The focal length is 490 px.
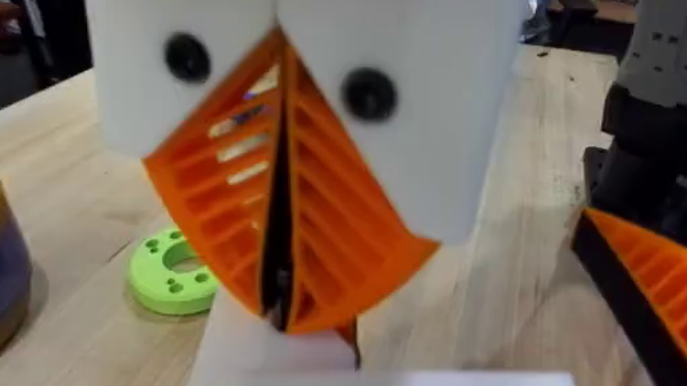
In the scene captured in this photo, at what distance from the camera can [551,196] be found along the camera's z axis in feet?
1.636

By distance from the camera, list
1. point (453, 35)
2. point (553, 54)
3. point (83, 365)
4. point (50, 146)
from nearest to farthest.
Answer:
point (453, 35) < point (83, 365) < point (50, 146) < point (553, 54)

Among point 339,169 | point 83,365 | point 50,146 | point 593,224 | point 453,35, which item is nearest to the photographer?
point 453,35

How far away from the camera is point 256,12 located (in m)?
0.105

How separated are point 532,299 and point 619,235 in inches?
8.42

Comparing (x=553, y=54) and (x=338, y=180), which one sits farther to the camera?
(x=553, y=54)

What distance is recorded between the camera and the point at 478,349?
34.2cm

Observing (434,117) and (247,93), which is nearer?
(434,117)

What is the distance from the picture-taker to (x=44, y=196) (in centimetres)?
47.6

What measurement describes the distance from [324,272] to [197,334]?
0.779ft

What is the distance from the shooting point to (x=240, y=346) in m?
0.150

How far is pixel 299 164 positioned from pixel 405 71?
4.0 centimetres

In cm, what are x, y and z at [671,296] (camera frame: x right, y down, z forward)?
(12.3, 3.9, 18.1)

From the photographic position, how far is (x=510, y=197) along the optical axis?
49.4 centimetres

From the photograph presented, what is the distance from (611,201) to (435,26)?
1.411ft

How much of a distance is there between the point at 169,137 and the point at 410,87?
0.222 feet

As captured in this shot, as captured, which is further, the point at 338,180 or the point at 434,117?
the point at 338,180

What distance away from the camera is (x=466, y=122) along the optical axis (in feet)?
0.330

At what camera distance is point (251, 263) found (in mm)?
154

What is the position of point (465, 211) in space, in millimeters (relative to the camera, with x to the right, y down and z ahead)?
(28, 4, 112)

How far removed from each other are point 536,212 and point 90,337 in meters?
0.398

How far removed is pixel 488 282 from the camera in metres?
0.395

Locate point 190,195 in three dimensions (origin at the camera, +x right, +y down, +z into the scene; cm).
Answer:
(-4.4, 0.1, 14.3)
